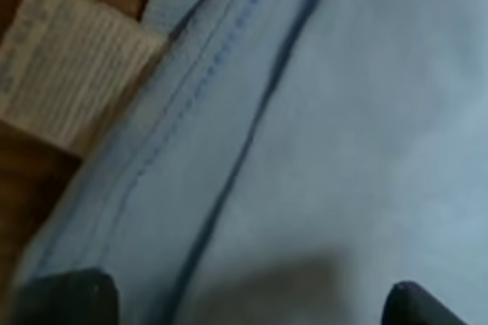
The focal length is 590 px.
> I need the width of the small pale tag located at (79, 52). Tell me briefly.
About 2.4 centimetres.
